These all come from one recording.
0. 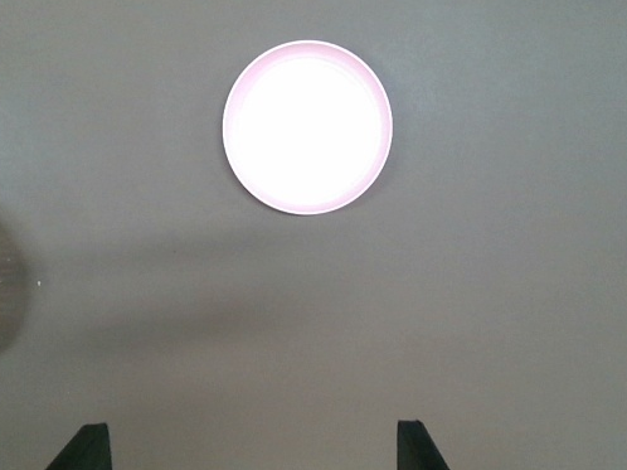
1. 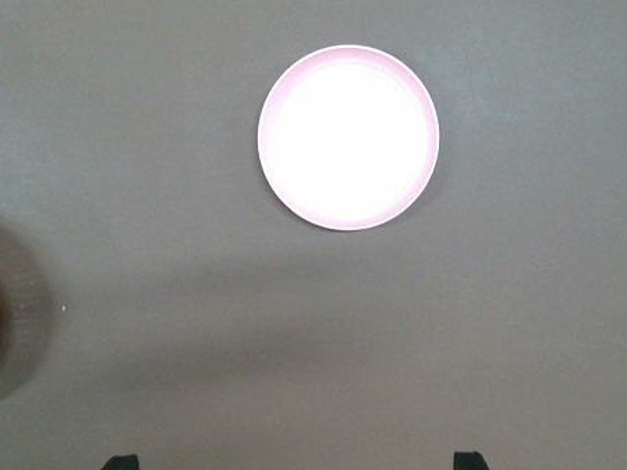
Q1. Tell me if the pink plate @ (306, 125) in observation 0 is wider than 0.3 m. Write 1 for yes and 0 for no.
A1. 0

